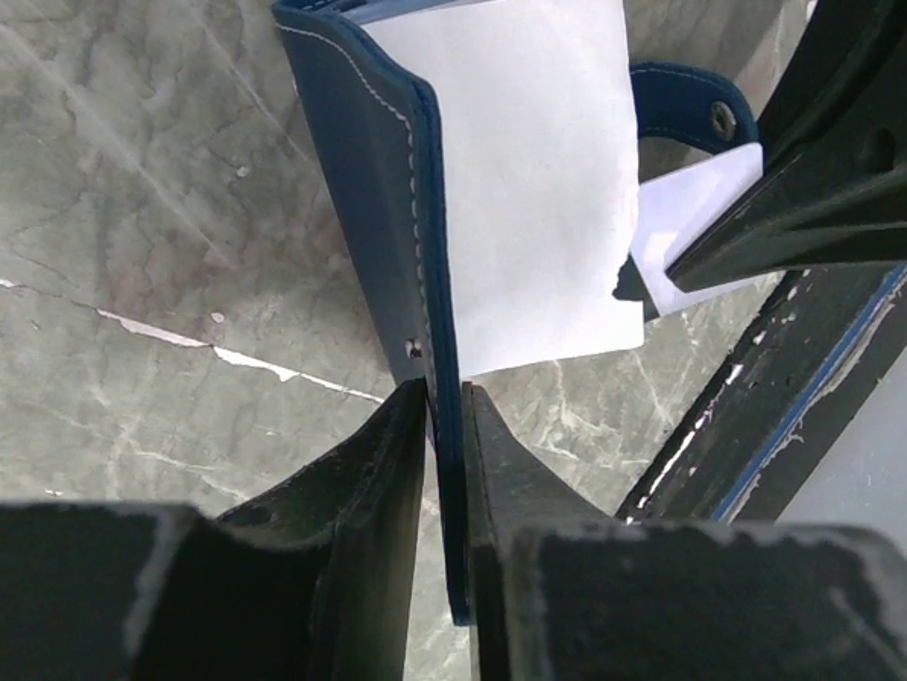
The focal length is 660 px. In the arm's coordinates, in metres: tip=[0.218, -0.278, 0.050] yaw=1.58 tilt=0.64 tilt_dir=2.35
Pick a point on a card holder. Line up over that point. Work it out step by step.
Card holder: pixel (369, 104)
Where the gripper would land: (392, 340)
Gap right in the image ≈ -0.013 m
Gap up in the image ≈ 0.064 m
Image right, in the arm's axes = (cos(yaw), sin(yaw)) = (cos(1.58), sin(1.58)) = (-0.009, 1.000)
Image up, in the arm's axes = (-sin(yaw), cos(yaw)) = (-1.000, -0.009)
Move = gap right × image right + gap up × image up = -0.013 × (-0.009, 1.000) + 0.064 × (-1.000, -0.009) = (-0.064, -0.014) m
New position = tip + move = (0.218, -0.278) + (-0.064, -0.014) = (0.154, -0.292) m
Distance to move = √((-0.064)² + (-0.014)²) = 0.066 m
Lined up before moving (within 0.02 m)? 0.066 ≥ 0.02, so no
